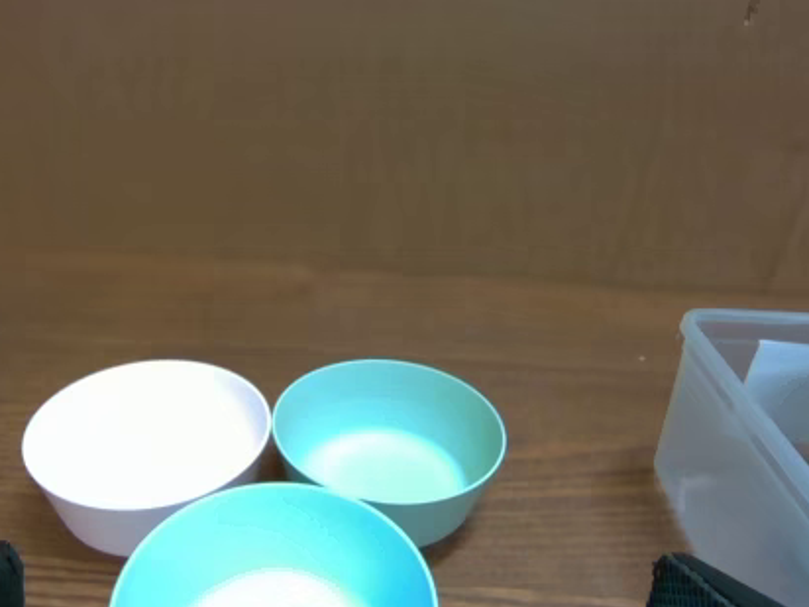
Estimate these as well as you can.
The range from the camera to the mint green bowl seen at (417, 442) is thirty-eight centimetres.
